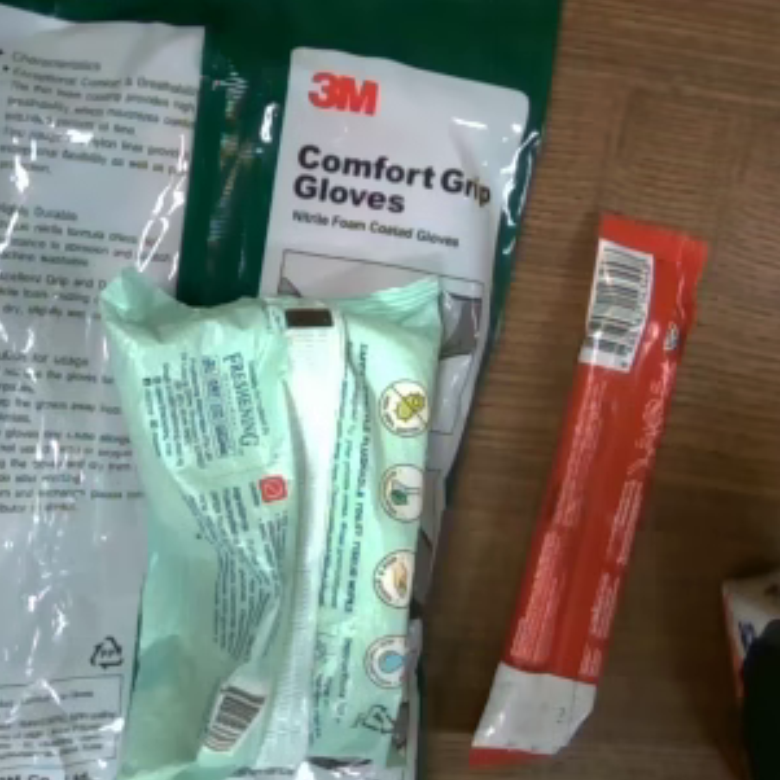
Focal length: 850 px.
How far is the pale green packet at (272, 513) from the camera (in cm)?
19.7
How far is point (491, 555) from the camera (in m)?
0.234
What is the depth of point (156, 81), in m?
0.192
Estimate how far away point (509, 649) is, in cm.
22.3
